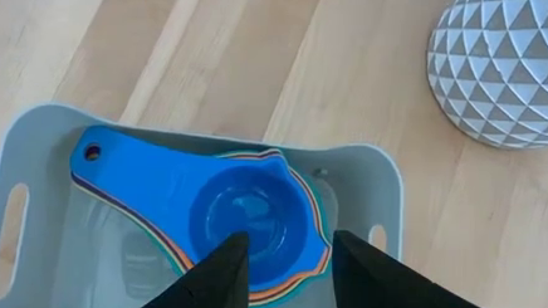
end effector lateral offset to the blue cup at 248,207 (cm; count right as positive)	-1.2
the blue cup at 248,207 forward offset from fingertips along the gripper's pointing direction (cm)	10.0
